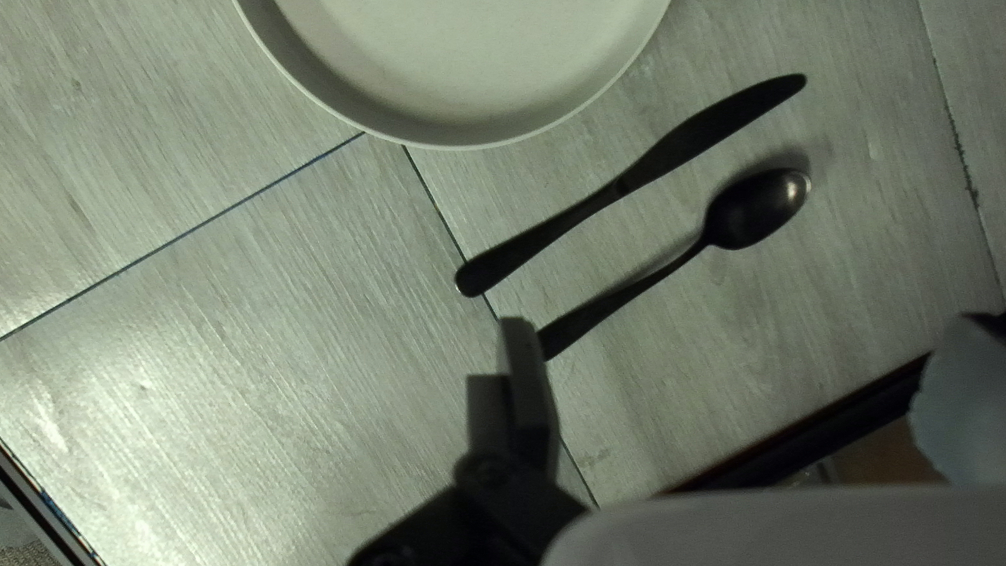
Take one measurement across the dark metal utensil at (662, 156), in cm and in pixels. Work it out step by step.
Actual size ≈ 23.6 cm
Opposite edges: (458, 287), (793, 73)
Size in the image = √((793 − 458)² + (287 − 73)²) = 398 px
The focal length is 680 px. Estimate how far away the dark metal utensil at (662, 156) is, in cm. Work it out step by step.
Distance from the camera = focal length × actual size / size in the image = 680 × 23.6 / 398 = 40.3 cm
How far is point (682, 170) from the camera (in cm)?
41.4
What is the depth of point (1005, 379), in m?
0.13
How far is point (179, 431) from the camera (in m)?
0.43
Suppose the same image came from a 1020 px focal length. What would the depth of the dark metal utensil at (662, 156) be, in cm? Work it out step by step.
Distance from the camera = focal length × actual size / size in the image = 1020 × 23.6 / 398 = 60.5 cm
